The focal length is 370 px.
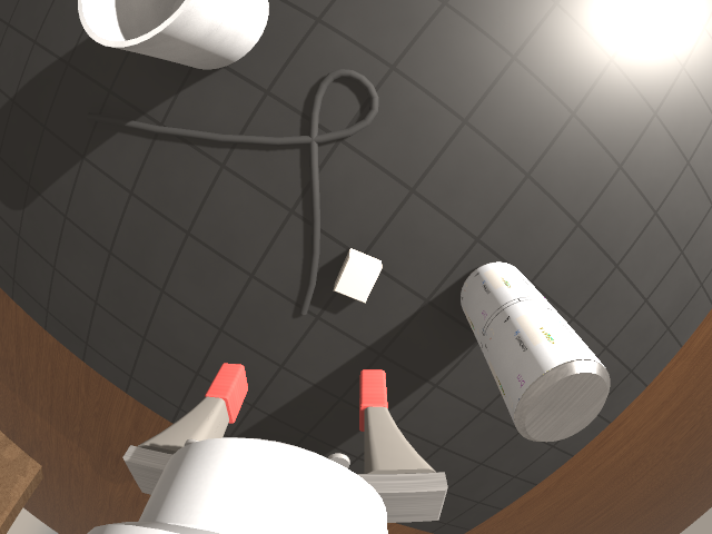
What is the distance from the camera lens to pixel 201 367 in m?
0.309

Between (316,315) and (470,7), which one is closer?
(470,7)

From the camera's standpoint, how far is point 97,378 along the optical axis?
131.7 centimetres

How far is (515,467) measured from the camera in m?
0.352

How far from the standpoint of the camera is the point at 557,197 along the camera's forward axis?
244 millimetres

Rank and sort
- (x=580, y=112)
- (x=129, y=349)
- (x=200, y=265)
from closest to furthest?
(x=580, y=112) < (x=200, y=265) < (x=129, y=349)

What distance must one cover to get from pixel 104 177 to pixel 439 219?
266mm

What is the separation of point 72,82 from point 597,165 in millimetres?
423

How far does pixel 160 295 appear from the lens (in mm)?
284

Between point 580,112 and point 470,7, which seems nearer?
point 470,7

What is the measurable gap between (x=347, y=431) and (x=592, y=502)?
2.256m

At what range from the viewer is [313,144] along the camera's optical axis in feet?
0.763

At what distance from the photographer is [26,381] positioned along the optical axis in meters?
1.387

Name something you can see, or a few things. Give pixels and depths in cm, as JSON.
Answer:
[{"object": "mug", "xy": [183, 35], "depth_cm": 14.1}, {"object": "can", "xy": [533, 355], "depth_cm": 15.9}, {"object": "block", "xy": [357, 275], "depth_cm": 25.4}]

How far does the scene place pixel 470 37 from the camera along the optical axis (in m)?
0.207

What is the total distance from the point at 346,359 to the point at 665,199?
0.309m

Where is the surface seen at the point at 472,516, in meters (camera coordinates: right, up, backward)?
(0.147, -0.324, -0.390)

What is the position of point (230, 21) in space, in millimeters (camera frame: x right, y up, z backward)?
(-69, 132, -163)
